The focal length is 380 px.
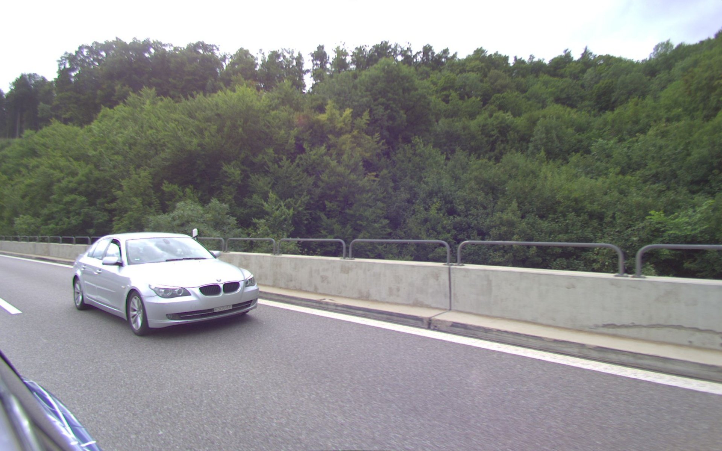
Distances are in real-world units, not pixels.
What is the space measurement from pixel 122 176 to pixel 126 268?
94.7ft

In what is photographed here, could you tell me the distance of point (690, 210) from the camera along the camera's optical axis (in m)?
24.9

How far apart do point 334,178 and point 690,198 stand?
2674 centimetres

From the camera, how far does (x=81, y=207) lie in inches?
1141

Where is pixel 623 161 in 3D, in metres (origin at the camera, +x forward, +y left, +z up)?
(37.81, -27.05, 6.20)

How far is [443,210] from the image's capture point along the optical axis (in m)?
33.5

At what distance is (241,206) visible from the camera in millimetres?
31424

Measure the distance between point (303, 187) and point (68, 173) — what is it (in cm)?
2173

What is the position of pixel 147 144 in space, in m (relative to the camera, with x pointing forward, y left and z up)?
(31.55, 17.51, 6.55)

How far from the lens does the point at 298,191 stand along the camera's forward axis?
2799cm

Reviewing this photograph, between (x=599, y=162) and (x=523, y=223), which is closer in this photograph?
(x=523, y=223)

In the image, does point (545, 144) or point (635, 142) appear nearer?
point (635, 142)

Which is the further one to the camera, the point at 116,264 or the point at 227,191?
the point at 227,191

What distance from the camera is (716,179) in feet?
99.9

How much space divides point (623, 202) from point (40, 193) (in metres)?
48.8

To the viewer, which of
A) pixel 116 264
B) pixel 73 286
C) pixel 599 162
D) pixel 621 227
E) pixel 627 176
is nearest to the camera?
pixel 116 264

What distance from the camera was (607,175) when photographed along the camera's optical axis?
4041 cm

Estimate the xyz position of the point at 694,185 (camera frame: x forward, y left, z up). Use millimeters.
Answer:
(31477, -28463, 3145)

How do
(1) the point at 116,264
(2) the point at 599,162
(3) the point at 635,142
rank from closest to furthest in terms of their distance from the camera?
(1) the point at 116,264
(2) the point at 599,162
(3) the point at 635,142

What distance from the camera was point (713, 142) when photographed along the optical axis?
32.2 meters

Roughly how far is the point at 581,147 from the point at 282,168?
1592 inches

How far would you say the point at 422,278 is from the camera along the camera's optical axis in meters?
6.37

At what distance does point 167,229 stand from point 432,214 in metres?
22.3
